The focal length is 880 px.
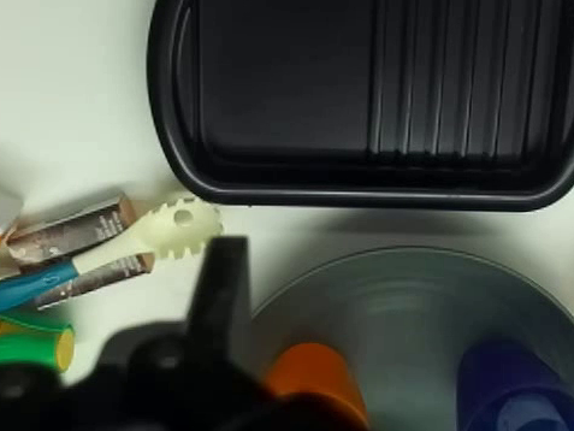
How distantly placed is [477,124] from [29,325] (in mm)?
294

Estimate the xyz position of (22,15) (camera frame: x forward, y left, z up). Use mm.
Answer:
(506, 152, 116)

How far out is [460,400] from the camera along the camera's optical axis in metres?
0.549

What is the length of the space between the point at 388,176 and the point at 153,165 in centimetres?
14.2

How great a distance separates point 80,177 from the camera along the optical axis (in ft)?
1.775

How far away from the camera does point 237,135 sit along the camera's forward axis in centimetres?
52.6

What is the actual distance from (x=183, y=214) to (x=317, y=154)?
0.088 metres

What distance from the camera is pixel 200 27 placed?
1.644ft

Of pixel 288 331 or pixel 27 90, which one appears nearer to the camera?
pixel 27 90

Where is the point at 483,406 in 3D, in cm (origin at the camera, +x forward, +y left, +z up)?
(50.9, -11.2, -10.8)

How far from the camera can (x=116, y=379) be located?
117 mm

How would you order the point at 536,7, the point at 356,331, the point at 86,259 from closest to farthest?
1. the point at 536,7
2. the point at 86,259
3. the point at 356,331

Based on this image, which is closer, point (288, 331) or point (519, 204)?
point (519, 204)

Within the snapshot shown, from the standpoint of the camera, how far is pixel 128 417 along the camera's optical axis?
4.48 inches

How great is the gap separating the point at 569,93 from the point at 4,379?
0.446 m

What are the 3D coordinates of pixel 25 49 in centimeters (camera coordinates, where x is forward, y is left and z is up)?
(51.3, 15.2, 9.7)

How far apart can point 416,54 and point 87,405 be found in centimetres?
41.8

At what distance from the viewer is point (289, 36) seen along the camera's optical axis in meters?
0.502

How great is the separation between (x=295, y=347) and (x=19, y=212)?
0.616 ft

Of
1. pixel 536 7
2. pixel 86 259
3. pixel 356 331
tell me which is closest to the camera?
pixel 536 7

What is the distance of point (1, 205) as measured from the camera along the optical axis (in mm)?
528

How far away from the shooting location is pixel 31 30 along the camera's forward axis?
509 millimetres
